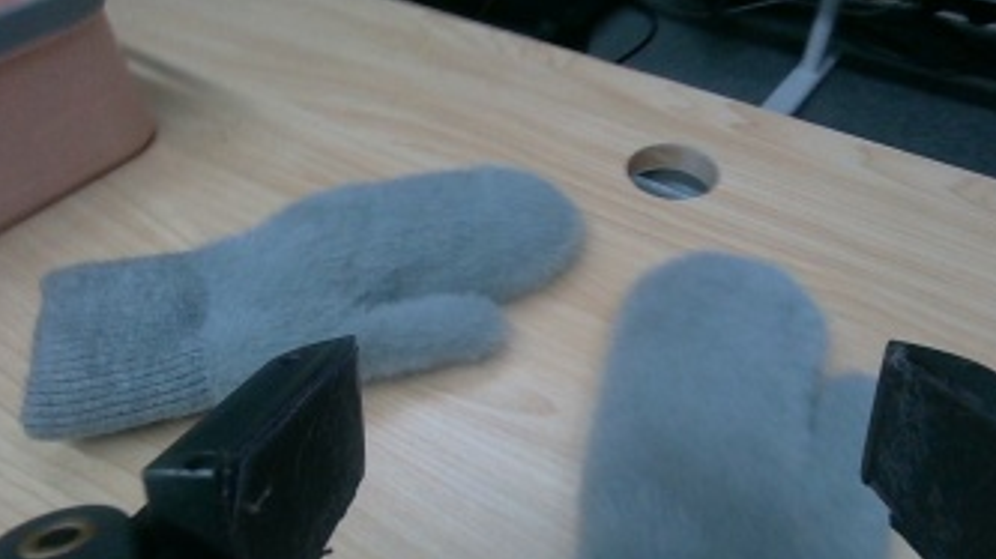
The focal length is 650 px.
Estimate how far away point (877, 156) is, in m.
0.360
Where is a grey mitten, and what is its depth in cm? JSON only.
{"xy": [390, 261], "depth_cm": 26.4}
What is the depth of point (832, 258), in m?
0.309
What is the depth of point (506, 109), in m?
0.394
